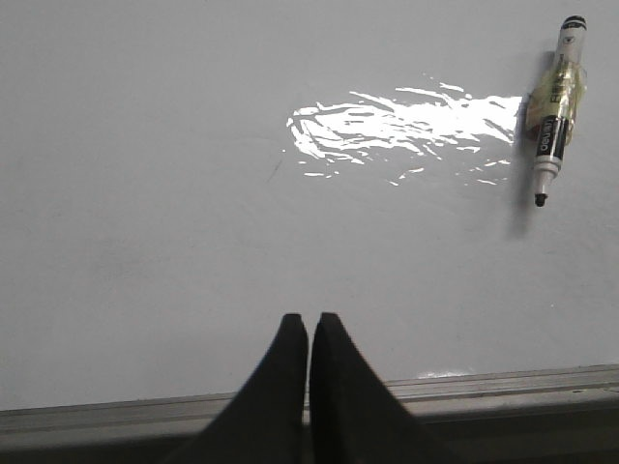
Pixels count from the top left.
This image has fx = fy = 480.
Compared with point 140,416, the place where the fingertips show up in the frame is higher.
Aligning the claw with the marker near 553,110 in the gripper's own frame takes 15 centimeters to the right and 3 centimeters up.
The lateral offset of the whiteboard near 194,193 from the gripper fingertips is 7 centimeters to the left.
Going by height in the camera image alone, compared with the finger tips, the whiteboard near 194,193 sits higher.
